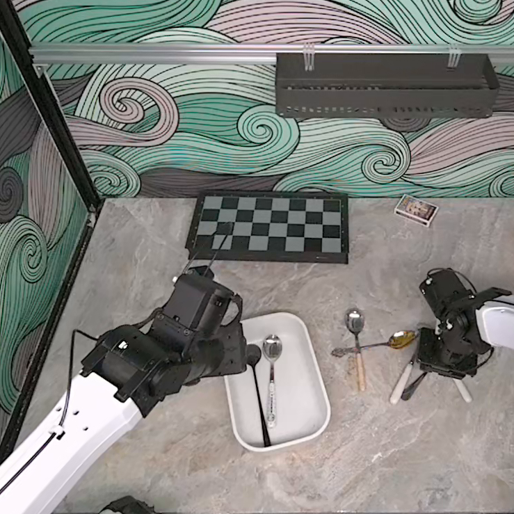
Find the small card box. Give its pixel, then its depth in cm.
(422, 212), 119.9 cm
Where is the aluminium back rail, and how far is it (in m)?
(340, 50), 0.954 m
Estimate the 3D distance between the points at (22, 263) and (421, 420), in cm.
80.9
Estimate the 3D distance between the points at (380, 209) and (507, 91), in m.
0.38
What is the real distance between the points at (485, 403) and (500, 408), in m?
0.03
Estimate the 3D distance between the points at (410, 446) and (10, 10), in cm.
104.3
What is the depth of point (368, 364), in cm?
95.8
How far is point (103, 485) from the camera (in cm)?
82.0
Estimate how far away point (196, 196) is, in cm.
120.3
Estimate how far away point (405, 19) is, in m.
0.94
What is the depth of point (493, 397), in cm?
92.0
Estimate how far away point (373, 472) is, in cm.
83.6
